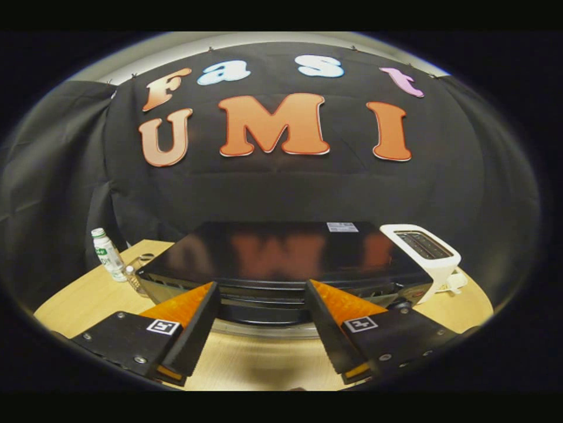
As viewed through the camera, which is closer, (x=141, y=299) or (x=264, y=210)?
(x=141, y=299)

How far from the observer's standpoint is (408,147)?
59.5cm

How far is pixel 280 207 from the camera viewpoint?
2.264 ft

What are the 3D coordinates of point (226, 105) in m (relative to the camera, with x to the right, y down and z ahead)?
(-0.192, -0.459, 0.596)

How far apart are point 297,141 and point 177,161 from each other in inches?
18.87

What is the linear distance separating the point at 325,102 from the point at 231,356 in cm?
84.1

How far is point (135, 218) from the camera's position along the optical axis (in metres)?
0.786

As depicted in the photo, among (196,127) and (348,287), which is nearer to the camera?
(348,287)

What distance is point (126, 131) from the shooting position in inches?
25.20

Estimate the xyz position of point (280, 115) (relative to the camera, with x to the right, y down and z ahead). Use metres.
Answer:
(0.003, -0.387, 0.599)

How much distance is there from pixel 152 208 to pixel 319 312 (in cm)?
94.1

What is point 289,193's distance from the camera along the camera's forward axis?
26.48 inches

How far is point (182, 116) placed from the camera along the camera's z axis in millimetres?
619

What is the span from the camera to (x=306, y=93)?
572 mm

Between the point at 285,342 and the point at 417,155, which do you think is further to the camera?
the point at 417,155

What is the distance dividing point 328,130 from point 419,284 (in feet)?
1.989

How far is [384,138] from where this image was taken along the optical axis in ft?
1.958
